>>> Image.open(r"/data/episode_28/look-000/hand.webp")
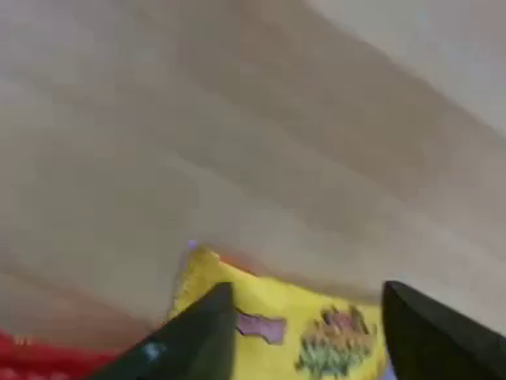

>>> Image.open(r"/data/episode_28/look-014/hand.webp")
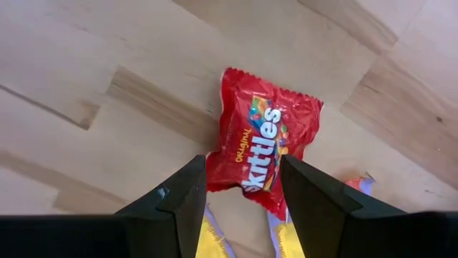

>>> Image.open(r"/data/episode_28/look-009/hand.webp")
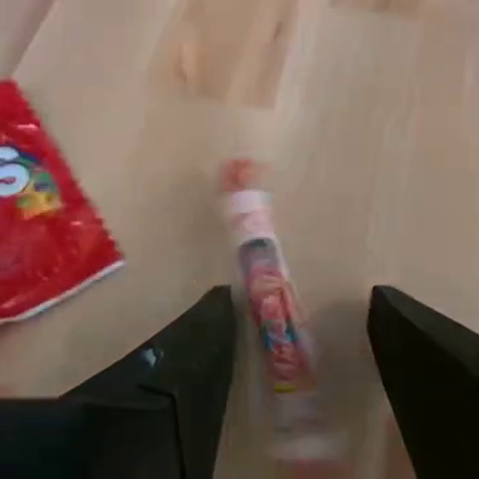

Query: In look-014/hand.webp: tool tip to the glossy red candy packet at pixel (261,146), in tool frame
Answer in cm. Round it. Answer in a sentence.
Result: The hand-frame displacement from the fingertips to the glossy red candy packet at pixel (261,146) is 1 cm to the right, 0 cm up and 2 cm forward.
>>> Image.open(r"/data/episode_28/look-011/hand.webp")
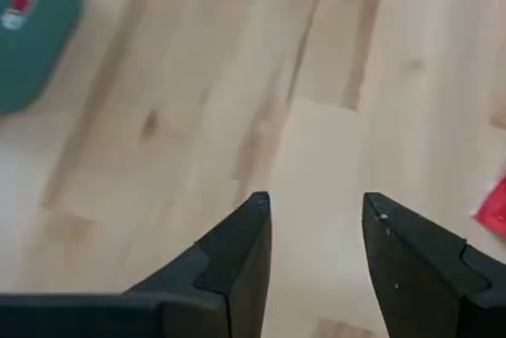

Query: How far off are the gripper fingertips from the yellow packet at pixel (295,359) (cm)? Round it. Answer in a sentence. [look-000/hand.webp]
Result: The distance separating the yellow packet at pixel (295,359) from the fingertips is 2 cm.
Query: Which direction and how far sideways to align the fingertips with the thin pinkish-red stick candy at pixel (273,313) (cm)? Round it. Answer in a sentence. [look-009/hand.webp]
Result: Measured left/right from the fingertips, the thin pinkish-red stick candy at pixel (273,313) sits 1 cm to the left.
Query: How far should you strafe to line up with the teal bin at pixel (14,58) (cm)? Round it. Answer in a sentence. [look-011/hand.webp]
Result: Relative to the jaws, the side-to-side position of the teal bin at pixel (14,58) is 16 cm to the left.
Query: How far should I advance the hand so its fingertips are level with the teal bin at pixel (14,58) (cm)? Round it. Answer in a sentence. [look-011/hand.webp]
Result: The remaining forward travel before the fingers are even with the teal bin at pixel (14,58) is 13 cm.
